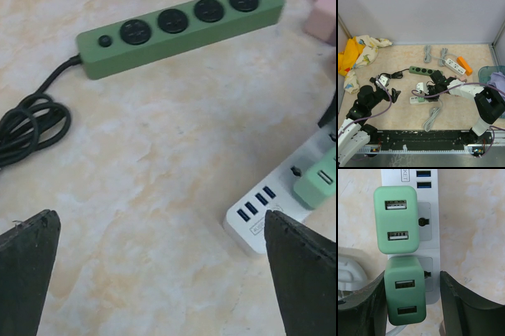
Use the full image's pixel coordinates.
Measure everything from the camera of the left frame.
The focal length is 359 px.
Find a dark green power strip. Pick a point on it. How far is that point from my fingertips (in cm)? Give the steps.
Where the fingertips would meet: pixel (160, 220), depth ≈ 14.9 cm
Dark green power strip: pixel (179, 26), depth ≈ 39.9 cm
Forward = object depth − fingertip depth = 39.9 − 14.9 = 25.0 cm
Right of the fingertips ≈ 2.2 cm
Down from the fingertips ≈ -18.4 cm
Distance = √(forward² + right² + down²) = √(25.0² + 2.2² + (-18.4)²) = 31.1 cm
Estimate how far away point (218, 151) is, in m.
0.37
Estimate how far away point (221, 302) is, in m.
0.31
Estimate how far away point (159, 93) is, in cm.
39.8
